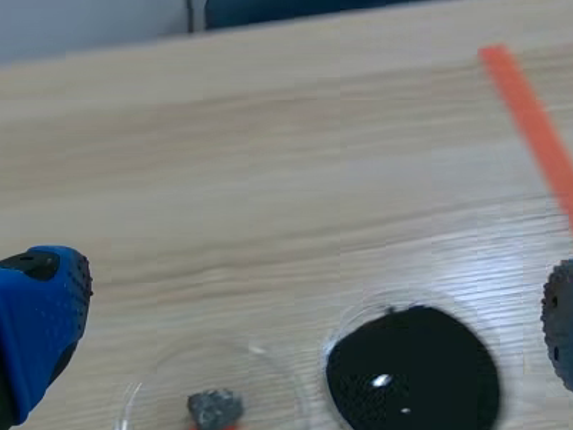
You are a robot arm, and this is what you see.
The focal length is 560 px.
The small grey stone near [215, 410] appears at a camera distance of 25 centimetres.
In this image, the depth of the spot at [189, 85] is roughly 41 centimetres.
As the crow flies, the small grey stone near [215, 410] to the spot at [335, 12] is 83 centimetres.
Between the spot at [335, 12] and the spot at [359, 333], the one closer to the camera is the spot at [359, 333].
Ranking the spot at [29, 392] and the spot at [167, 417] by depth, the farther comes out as the spot at [167, 417].
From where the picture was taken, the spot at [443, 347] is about 28 centimetres away.
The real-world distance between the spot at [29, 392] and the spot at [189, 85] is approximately 34 centimetres.
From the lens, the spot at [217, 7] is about 96 centimetres away.
